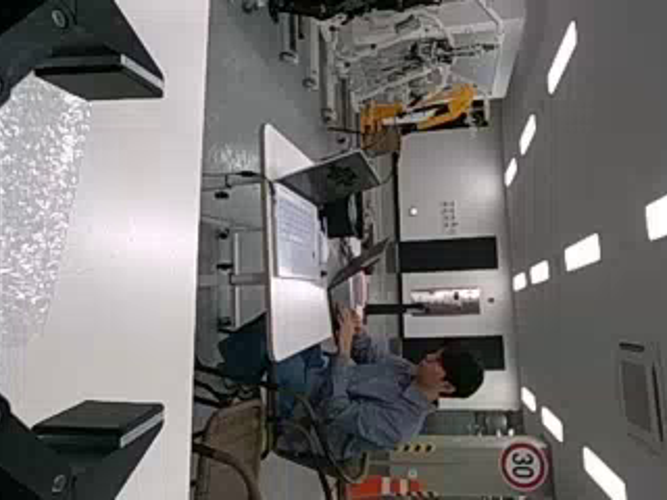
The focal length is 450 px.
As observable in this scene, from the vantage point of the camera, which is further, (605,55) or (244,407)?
(605,55)

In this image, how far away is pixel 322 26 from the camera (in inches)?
174.71

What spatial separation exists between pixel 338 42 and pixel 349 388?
4.227 meters

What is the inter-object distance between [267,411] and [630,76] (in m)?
3.680

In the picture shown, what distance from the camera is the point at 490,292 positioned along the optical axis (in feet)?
23.730

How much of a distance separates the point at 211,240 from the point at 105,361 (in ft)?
6.046

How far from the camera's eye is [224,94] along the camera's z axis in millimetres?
2505

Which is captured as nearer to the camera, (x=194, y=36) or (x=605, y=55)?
(x=194, y=36)

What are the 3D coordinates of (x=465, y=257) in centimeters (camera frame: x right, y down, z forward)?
(220.8, 12.2, 736.8)

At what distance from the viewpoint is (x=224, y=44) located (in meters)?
2.543

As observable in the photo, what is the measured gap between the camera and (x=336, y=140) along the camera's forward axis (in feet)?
16.071

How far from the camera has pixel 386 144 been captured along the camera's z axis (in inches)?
179.26

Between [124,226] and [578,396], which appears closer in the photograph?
[124,226]

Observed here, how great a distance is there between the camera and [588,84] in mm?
4237

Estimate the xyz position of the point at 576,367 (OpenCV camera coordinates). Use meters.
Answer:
(2.702, 1.315, 4.794)

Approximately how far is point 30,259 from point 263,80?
2.943 meters

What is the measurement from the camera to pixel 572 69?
4651 mm

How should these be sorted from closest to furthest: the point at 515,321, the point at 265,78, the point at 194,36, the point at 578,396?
the point at 194,36
the point at 265,78
the point at 578,396
the point at 515,321

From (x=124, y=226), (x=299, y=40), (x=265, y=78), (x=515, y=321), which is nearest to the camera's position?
(x=124, y=226)

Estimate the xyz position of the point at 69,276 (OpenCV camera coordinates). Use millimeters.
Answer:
(-216, 22, 392)

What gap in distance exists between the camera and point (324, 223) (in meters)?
1.603

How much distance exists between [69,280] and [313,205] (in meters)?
1.078

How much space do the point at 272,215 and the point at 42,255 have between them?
79.6cm
